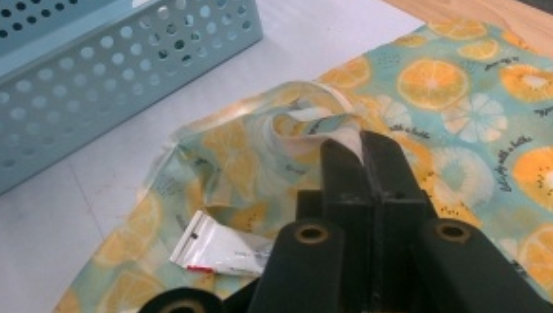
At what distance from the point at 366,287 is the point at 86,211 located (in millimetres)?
266

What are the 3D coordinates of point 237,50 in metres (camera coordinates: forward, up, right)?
(0.366, 0.094, -0.033)

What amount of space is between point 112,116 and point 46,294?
0.135m

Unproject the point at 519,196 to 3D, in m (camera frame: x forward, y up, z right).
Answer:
(0.227, -0.023, 0.142)

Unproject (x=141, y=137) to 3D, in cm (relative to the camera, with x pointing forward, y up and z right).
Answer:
(33.5, 1.5, -10.5)

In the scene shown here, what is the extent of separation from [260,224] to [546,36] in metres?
0.291

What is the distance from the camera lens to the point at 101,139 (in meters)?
0.342

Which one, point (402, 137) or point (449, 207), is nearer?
point (449, 207)

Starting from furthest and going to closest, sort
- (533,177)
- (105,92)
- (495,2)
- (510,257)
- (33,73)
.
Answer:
1. (495,2)
2. (105,92)
3. (33,73)
4. (533,177)
5. (510,257)

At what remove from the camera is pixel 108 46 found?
0.979 ft

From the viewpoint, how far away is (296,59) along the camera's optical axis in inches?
13.77

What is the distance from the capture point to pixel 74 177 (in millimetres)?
324

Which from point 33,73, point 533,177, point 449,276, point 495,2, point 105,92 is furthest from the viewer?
point 495,2

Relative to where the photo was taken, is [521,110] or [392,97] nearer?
[521,110]

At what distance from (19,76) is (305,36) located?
0.708 feet

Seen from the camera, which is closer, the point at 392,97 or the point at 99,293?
the point at 99,293

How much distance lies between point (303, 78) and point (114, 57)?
141 mm

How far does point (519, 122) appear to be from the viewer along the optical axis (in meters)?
0.254

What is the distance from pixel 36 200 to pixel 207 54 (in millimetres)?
168

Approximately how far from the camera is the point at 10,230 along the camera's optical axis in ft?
1.010

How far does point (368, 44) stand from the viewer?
13.46 inches

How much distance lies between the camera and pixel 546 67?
11.22 inches

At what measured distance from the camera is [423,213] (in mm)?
78
